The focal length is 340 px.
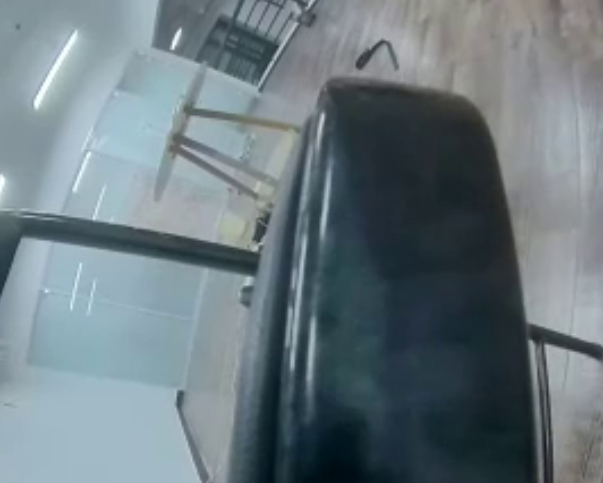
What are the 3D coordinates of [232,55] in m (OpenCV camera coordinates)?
(-1.242, -3.263, 6.130)

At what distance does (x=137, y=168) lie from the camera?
16.893 feet

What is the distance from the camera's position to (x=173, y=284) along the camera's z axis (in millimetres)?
4987

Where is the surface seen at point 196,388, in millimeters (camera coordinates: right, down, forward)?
(-1247, 1584, 3606)

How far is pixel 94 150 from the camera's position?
496.5 centimetres

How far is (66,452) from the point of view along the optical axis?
2.027 metres

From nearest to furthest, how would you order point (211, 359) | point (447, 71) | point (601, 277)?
point (601, 277), point (447, 71), point (211, 359)

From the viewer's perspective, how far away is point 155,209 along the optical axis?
5.126 meters

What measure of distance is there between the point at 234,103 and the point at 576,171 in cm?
613.5

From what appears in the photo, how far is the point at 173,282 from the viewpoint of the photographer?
4995mm

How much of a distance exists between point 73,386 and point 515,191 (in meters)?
5.087

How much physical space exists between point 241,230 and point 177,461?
2085mm

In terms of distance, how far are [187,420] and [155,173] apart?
11.610 feet

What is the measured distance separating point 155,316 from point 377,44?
436.9 centimetres

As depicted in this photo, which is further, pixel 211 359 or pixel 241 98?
pixel 241 98

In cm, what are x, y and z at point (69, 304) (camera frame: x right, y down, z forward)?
(-319.2, 66.1, 436.6)

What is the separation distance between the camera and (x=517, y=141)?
712 mm

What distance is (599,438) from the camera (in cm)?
32.1

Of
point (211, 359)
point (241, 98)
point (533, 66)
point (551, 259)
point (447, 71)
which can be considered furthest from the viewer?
point (241, 98)

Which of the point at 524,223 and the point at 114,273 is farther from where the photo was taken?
the point at 114,273

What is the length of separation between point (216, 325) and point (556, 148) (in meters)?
3.231

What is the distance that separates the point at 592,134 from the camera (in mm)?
534
